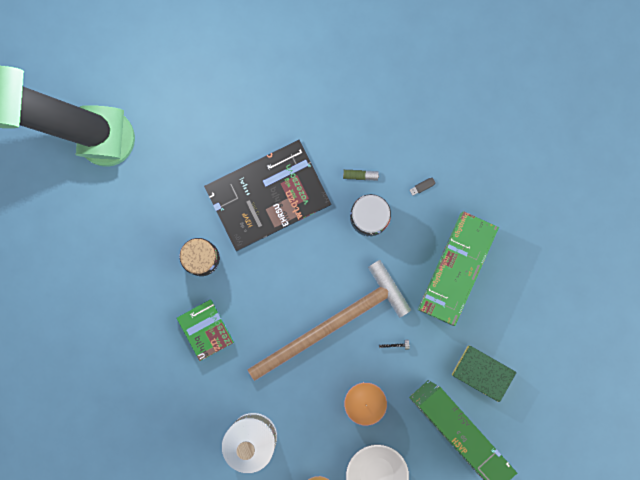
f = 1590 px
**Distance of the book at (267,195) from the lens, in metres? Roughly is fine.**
2.9

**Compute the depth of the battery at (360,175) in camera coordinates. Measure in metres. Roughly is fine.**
2.9

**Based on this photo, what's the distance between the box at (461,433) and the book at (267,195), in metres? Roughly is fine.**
0.6

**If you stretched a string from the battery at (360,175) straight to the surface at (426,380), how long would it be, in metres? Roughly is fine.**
0.4

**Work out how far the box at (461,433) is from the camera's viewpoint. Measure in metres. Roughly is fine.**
2.6

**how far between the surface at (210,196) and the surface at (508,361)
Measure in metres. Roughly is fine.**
0.6

